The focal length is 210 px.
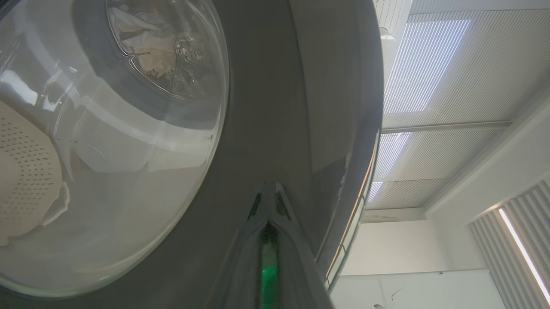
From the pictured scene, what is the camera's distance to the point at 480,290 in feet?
3.432

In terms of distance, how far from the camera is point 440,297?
1041 mm
